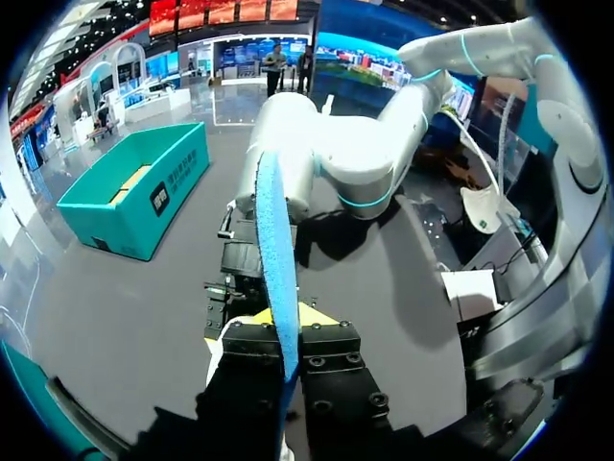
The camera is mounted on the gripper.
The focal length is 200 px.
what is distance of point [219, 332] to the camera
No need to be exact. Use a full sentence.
In this image, the depth of point [219, 332] is roughly 8 inches.
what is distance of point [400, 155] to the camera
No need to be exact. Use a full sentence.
In this image, the depth of point [400, 155] is roughly 12 inches.
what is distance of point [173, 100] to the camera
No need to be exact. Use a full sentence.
In this image, the depth of point [173, 100] is roughly 129 inches.
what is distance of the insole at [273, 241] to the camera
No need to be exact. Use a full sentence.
In this image, the depth of the insole at [273, 241] is roughly 3 inches.
